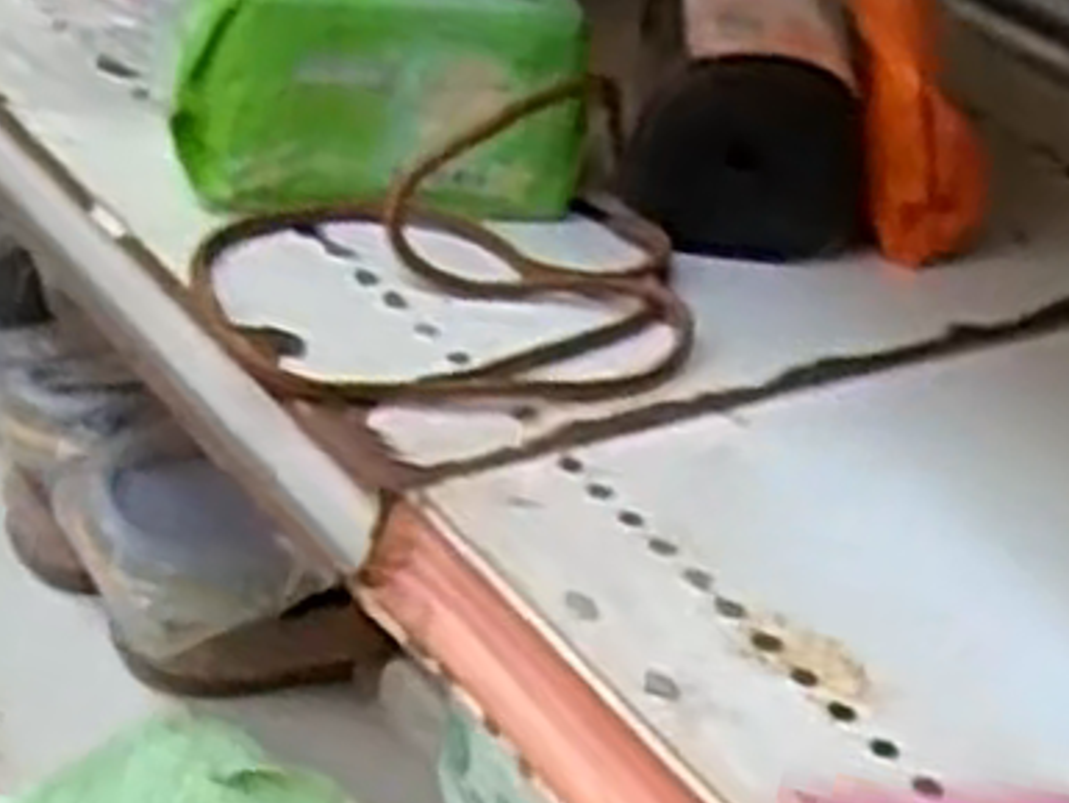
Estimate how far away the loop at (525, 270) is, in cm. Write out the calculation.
Endpoints: (243, 369), (656, 226)
Real size ≈ 11.5 cm
Size in pixels = √((656 − 243)² + (369 − 226)²) = 437 px
Focal length ≈ 1950 px
Depth = focal length × real size / size in pixels = 1950 × 11.5 / 437 = 51.3 cm
